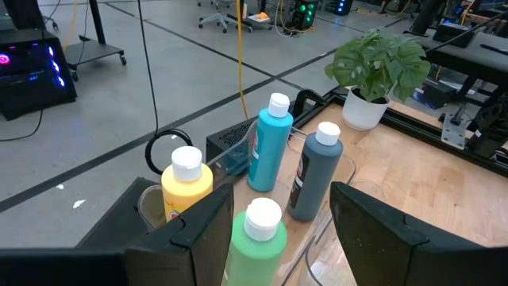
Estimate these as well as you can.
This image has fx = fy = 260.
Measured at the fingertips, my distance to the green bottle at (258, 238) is 11 cm.
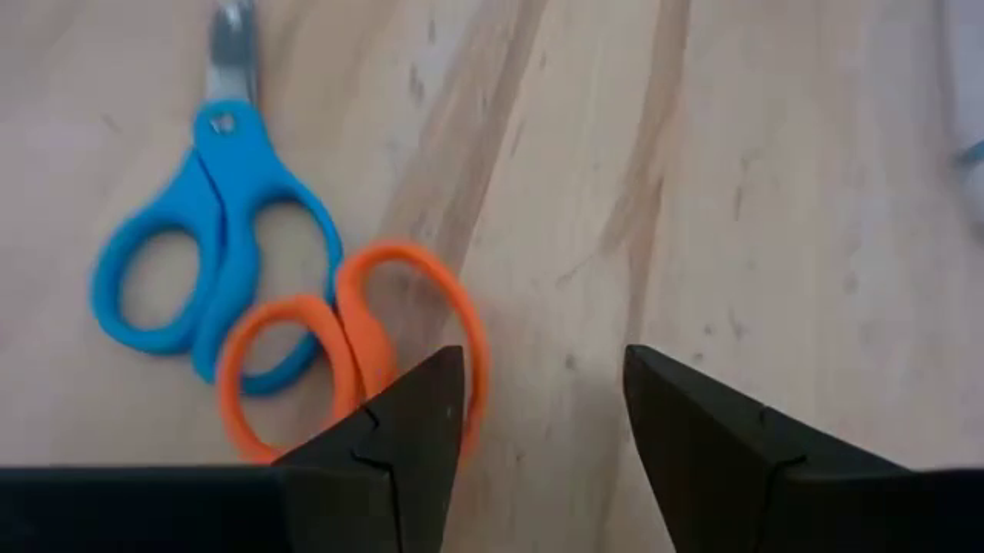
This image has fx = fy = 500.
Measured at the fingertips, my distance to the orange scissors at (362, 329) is 4 cm.
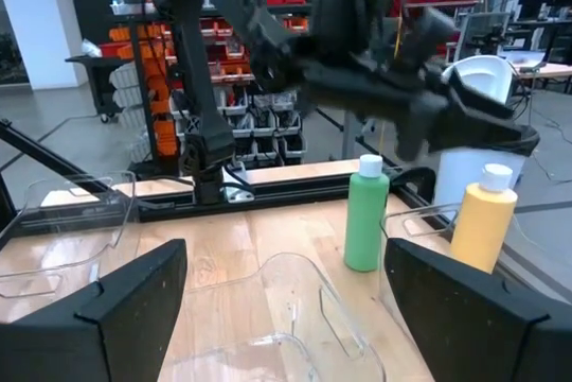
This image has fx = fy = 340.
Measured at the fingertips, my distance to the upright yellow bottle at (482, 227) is 37 cm.
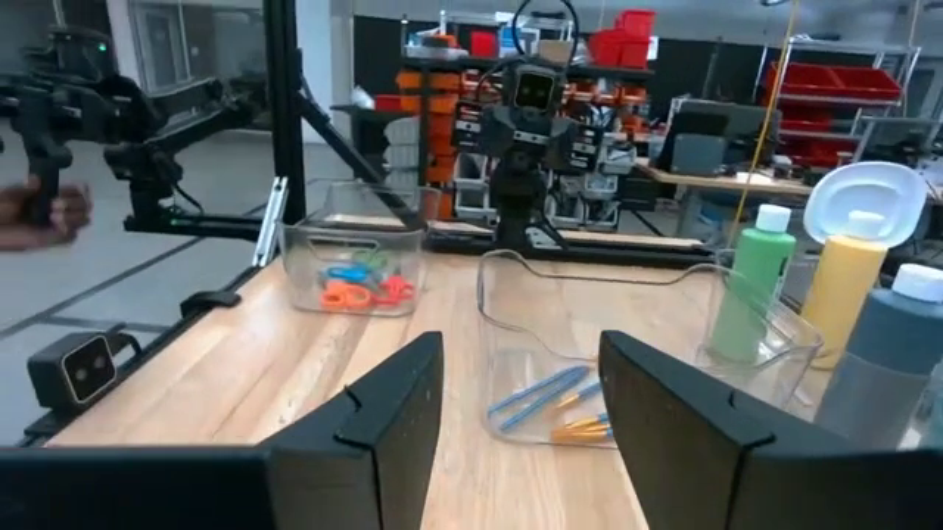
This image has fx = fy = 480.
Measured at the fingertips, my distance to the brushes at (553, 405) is 34 cm.
